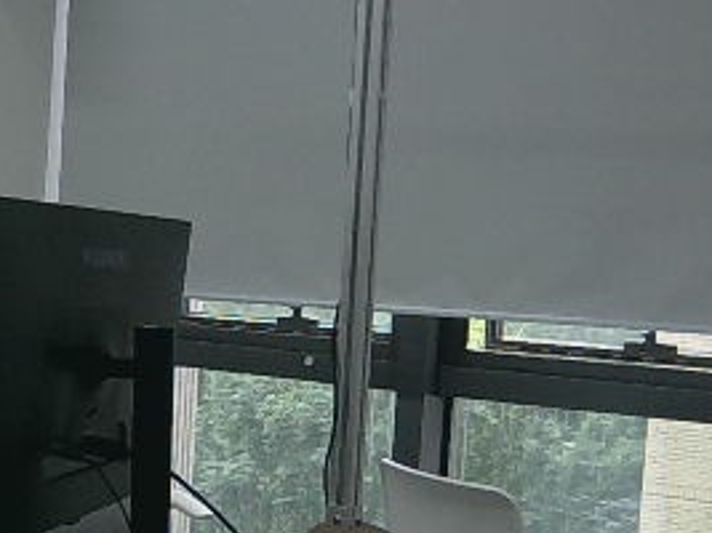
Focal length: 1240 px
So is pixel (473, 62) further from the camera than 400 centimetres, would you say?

No.

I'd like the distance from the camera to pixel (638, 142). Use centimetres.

251.6 centimetres.

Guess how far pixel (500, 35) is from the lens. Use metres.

2.596 metres.

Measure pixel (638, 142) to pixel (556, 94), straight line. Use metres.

0.186 metres.

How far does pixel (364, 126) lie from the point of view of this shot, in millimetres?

1426 millimetres.

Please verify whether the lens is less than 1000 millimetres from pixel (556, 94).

No.

